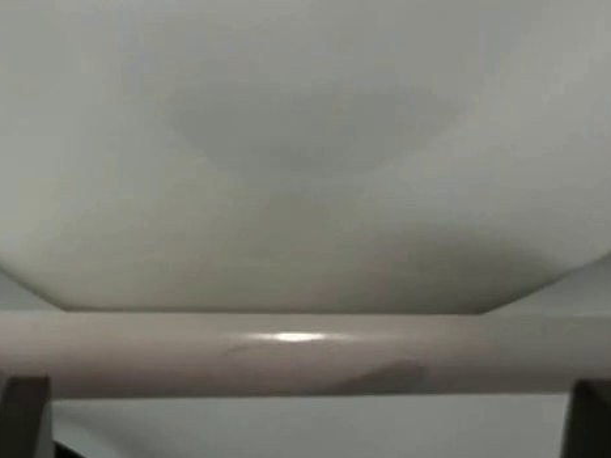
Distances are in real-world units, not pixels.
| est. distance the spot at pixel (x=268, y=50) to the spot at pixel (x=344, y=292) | 0.05 m |
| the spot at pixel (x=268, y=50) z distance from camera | 0.17 m |
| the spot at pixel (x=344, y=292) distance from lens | 0.20 m |
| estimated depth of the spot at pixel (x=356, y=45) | 0.17 m |
